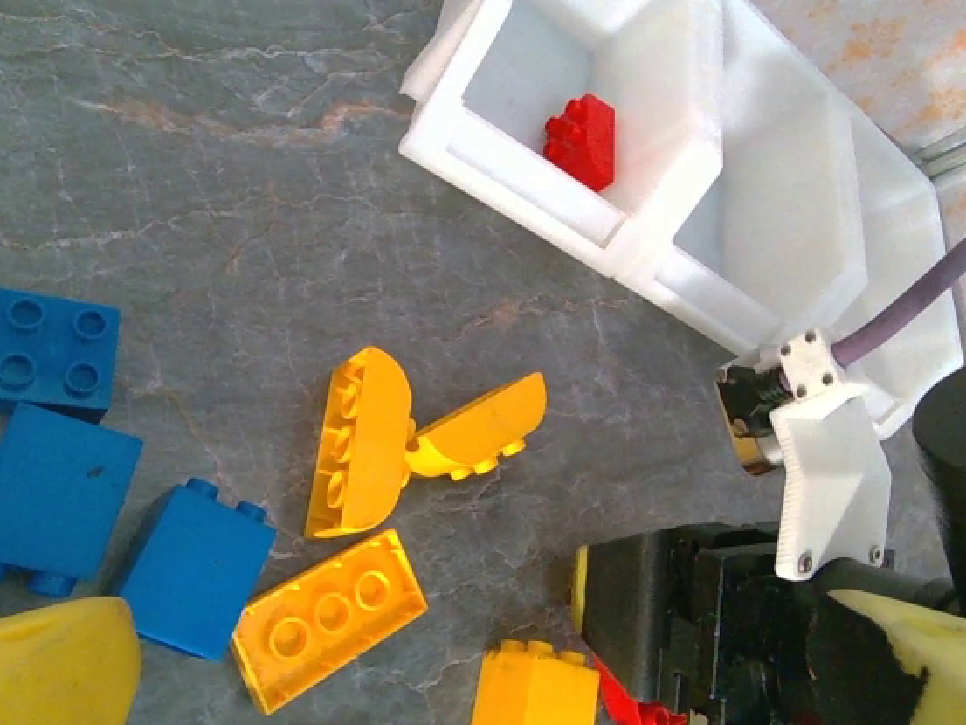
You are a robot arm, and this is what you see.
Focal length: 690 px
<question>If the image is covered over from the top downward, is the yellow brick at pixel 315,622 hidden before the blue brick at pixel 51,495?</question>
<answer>No</answer>
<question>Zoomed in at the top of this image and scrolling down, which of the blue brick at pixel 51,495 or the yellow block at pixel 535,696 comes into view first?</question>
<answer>The blue brick</answer>
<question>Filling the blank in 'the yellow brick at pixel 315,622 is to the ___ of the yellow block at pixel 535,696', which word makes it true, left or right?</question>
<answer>Left</answer>
